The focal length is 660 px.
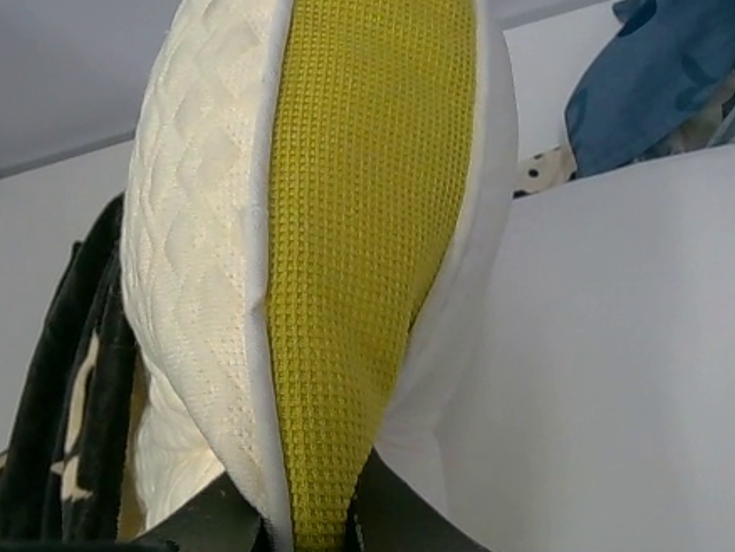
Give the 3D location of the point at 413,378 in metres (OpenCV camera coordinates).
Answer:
(0.008, 0.018, 0.115)

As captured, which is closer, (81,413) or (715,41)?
(81,413)

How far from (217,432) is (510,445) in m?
0.248

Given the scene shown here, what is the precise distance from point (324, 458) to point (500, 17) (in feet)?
2.154

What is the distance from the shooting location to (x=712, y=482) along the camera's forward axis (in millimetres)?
269

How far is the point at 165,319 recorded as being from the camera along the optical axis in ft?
0.353

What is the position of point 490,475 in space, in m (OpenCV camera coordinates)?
(0.060, 0.097, 0.316)

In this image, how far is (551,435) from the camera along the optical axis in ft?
1.009

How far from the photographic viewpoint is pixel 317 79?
0.112 metres

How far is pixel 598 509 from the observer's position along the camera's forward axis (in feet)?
0.931

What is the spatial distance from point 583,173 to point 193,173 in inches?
16.89

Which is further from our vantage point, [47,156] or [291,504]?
[47,156]

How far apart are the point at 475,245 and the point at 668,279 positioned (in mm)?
229

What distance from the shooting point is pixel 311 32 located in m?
0.116

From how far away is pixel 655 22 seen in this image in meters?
0.494

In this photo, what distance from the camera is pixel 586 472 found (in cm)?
29.2

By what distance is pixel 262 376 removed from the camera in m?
0.091

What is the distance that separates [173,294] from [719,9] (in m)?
0.510

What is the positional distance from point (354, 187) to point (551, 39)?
23.07 inches

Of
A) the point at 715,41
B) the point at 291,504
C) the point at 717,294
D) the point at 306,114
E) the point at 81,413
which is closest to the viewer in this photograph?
the point at 291,504

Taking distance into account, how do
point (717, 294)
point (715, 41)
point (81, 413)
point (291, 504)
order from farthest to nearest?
1. point (715, 41)
2. point (81, 413)
3. point (717, 294)
4. point (291, 504)

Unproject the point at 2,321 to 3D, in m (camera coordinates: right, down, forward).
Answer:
(-0.433, 0.053, 0.751)

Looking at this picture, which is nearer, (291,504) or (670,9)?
(291,504)
